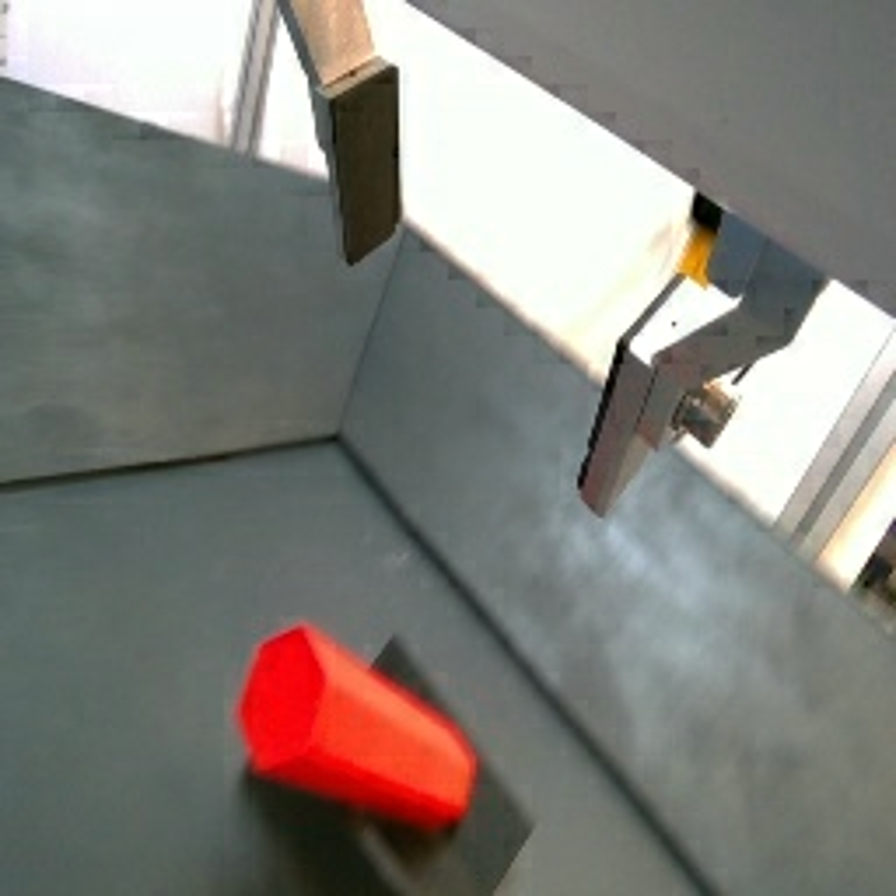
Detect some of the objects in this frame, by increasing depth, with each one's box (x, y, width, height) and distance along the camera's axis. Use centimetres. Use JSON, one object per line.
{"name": "red hexagonal block", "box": [238, 626, 238, 204], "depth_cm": 19.6}
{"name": "dark gray block", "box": [360, 640, 172, 256], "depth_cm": 30.3}

